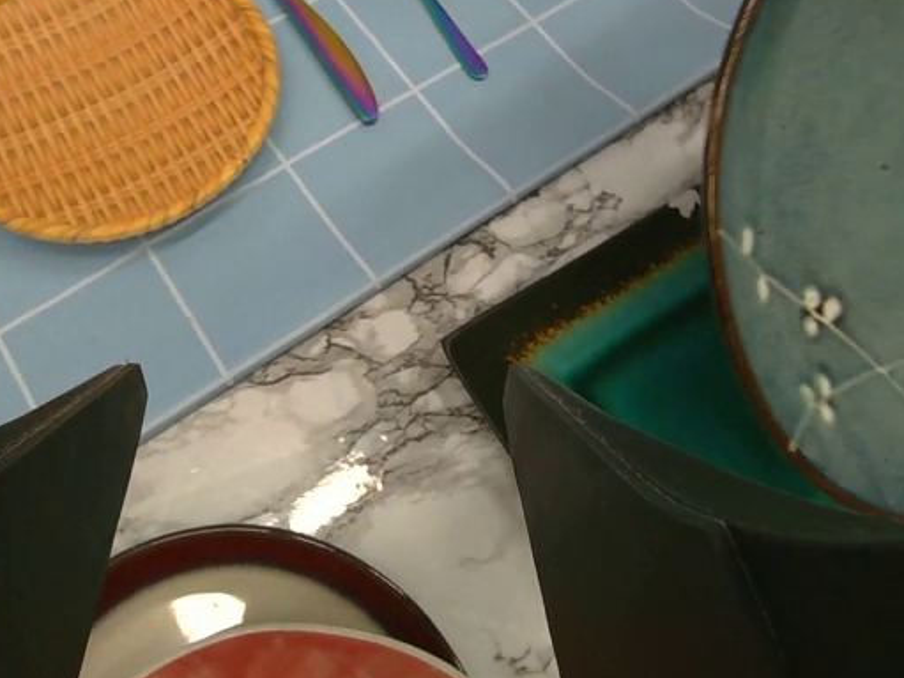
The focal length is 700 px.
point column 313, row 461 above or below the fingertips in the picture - below
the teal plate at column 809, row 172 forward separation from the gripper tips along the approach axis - 82 millimeters
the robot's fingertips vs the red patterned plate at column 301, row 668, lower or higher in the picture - higher
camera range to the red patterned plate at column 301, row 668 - 251 millimeters
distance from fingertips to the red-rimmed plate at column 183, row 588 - 177 millimeters
